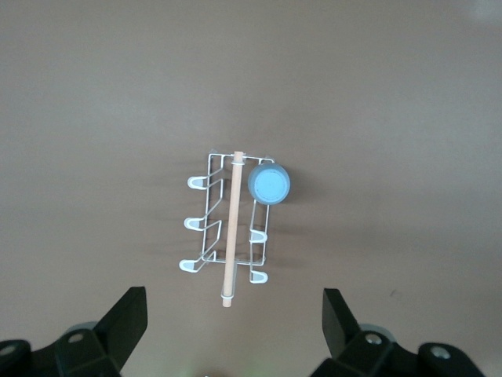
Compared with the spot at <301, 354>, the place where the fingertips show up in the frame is higher.
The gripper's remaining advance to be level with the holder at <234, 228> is 310 millimetres.
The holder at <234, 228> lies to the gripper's left.
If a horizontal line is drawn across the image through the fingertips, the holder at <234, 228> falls above it.
